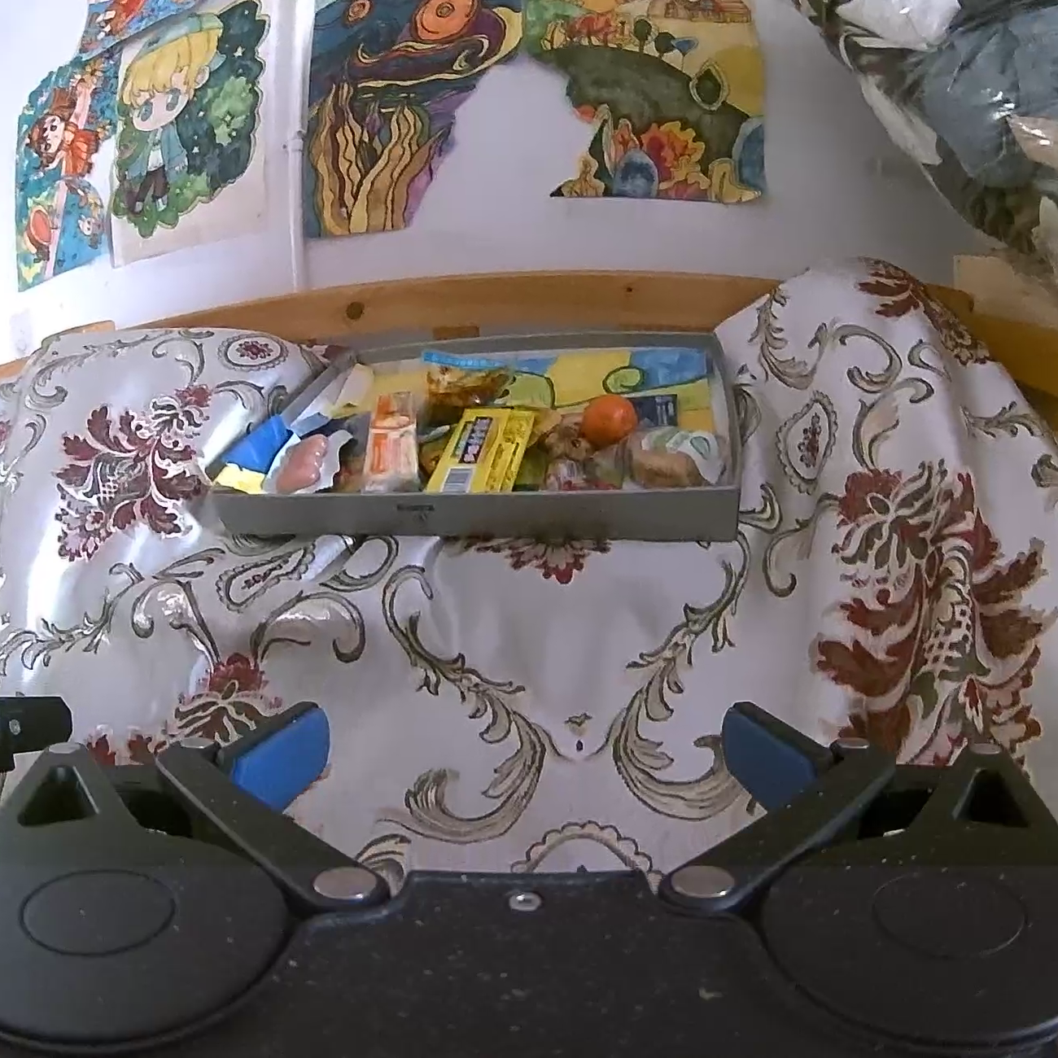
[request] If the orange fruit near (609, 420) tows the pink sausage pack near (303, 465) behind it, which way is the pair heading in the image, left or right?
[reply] right
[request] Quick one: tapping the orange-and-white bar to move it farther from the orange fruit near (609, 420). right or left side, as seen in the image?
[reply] right
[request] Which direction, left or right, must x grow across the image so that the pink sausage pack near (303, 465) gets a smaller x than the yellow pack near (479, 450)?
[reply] right
